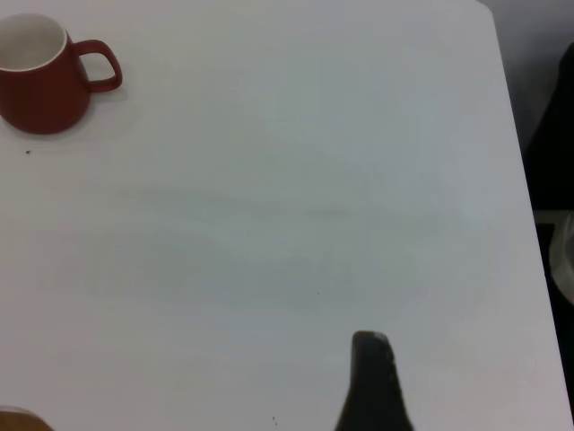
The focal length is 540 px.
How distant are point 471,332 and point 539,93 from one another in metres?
0.623

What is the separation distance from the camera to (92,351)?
45.4cm

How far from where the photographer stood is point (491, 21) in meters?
0.690

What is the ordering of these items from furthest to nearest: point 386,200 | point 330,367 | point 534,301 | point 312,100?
point 312,100 > point 386,200 > point 534,301 > point 330,367

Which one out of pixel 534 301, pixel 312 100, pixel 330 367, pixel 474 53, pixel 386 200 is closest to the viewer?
pixel 330 367

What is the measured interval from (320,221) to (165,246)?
0.490 ft

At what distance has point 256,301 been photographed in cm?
48.5

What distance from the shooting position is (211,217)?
524mm

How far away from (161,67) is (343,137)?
0.220 meters

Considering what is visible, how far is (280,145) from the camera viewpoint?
57.3cm

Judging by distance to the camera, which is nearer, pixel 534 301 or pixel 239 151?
pixel 534 301

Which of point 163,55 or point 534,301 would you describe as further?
point 163,55

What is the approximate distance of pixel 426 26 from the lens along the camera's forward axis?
2.225 ft

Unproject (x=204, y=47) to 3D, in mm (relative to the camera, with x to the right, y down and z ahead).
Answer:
(-90, -201, 638)

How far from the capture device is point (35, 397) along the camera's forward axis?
434 mm

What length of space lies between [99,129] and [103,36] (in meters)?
0.136

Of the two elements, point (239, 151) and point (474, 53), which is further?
point (474, 53)

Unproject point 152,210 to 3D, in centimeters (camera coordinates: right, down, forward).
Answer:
(-12.4, -0.9, 52.4)

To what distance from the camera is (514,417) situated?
0.448 m

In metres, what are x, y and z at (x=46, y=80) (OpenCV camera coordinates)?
(-0.213, -0.126, 0.497)

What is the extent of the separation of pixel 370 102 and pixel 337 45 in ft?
0.308

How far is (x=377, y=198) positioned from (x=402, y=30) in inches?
9.83

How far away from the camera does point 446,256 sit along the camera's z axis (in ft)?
1.701
